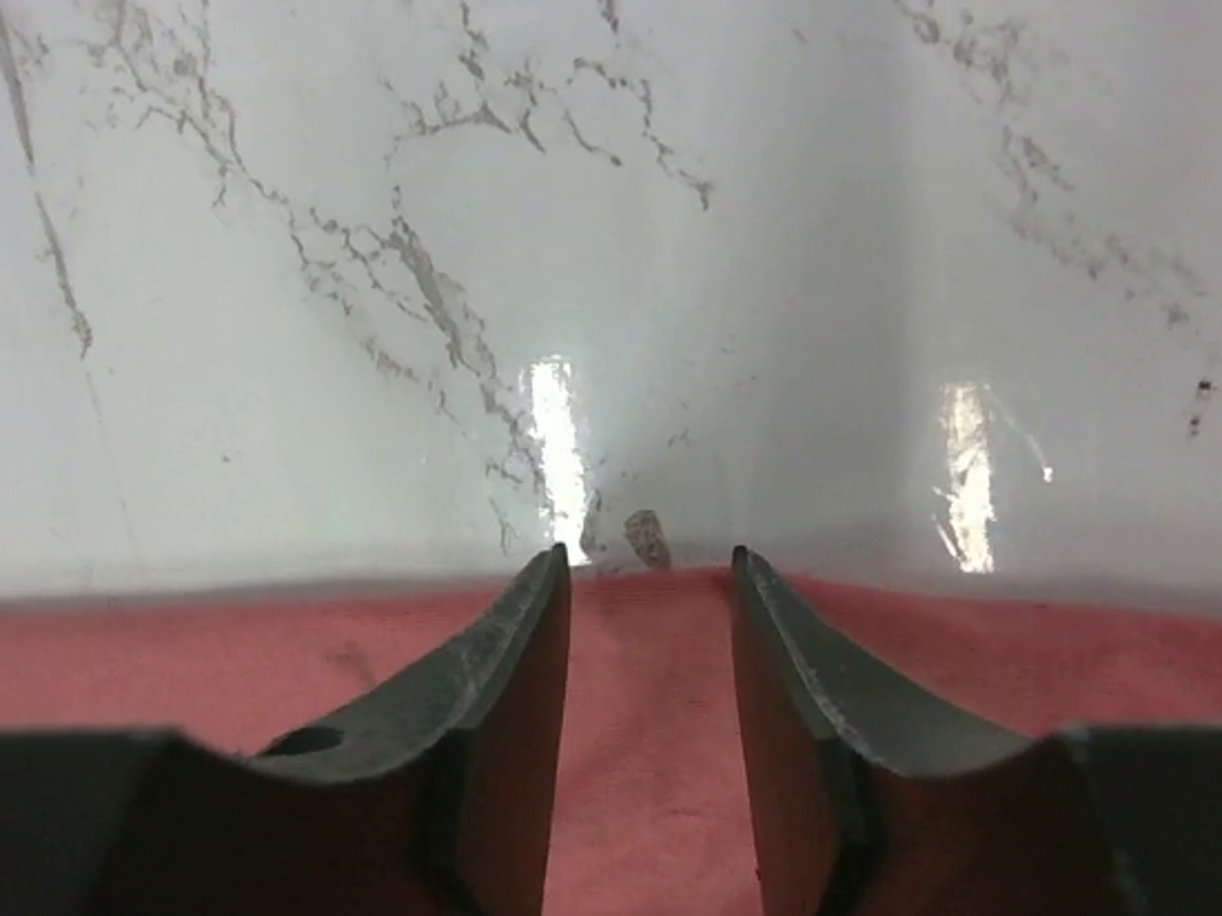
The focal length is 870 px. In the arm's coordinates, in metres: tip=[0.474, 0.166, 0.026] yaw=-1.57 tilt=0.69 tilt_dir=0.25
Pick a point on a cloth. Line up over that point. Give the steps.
Cloth: pixel (650, 888)
Spot straight below the gripper: (659, 554)
Offset right in the image ≈ -0.002 m
Offset up in the image ≈ -0.068 m
Image right, in the arm's axes = (cos(yaw), sin(yaw)) = (cos(-1.57), sin(-1.57)) = (0.001, -1.000)
Image up, in the arm's axes = (-sin(yaw), cos(yaw)) = (1.000, 0.001)
Move = offset right × image right + offset up × image up = -0.002 × (0.001, -1.000) + (-0.068) × (1.000, 0.001) = (-0.068, 0.002) m
New position = tip + move = (0.474, 0.166) + (-0.068, 0.002) = (0.406, 0.168) m
Length of the move = √((-0.068)² + 0.002²) = 0.068 m
Lined up before moving (within 0.02 m)? 0.068 ≥ 0.02, so no
